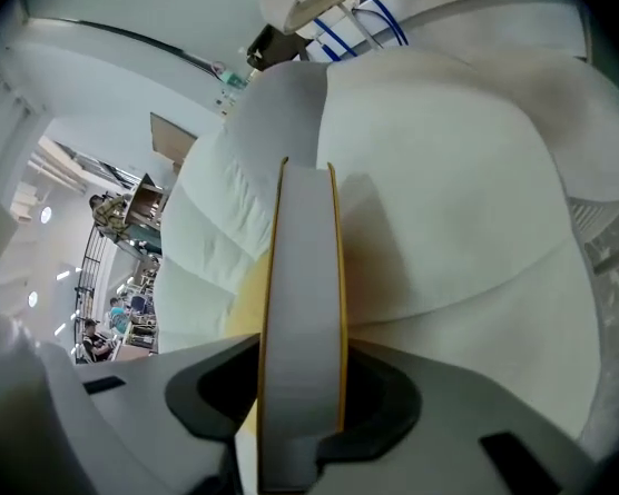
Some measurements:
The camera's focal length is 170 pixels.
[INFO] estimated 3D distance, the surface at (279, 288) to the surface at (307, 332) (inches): 0.9
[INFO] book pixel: (303, 308)
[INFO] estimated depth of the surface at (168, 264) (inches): 18.6
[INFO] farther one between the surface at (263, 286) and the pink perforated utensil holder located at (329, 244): No pink perforated utensil holder in this image
